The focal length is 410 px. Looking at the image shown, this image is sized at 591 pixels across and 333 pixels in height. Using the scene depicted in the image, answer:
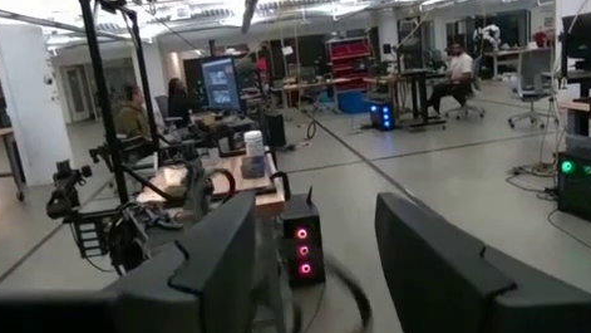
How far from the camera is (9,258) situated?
357.4 centimetres

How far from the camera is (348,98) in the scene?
687.5 cm

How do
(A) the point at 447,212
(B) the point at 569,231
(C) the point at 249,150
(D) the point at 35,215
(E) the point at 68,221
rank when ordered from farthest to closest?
(D) the point at 35,215 → (A) the point at 447,212 → (B) the point at 569,231 → (C) the point at 249,150 → (E) the point at 68,221

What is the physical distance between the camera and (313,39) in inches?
243.79

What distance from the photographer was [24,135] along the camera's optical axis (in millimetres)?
5315

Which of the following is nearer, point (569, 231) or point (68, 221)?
point (68, 221)

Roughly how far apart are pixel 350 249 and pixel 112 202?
178.5 centimetres

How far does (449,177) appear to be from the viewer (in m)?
4.26

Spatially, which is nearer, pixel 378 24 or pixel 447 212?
pixel 447 212

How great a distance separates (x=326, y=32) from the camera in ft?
20.24

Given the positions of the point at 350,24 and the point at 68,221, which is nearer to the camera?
the point at 68,221

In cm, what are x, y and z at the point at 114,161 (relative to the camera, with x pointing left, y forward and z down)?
(87.9, 195.2, -2.6)

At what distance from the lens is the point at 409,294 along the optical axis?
0.289 feet

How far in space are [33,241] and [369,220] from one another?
3.20 metres

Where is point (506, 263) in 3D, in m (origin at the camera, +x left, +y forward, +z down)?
(-0.036, 0.071, 0.016)

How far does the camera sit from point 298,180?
4.80 m

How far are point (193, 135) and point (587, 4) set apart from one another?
380.4 centimetres

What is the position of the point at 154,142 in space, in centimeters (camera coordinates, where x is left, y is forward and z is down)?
(91.1, 260.6, -15.7)

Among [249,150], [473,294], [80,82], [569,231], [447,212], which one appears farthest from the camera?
[80,82]

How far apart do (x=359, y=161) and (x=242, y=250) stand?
5.16 m

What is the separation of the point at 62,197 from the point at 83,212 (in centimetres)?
14.0

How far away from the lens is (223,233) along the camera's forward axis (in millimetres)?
78

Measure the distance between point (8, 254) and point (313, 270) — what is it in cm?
290.2
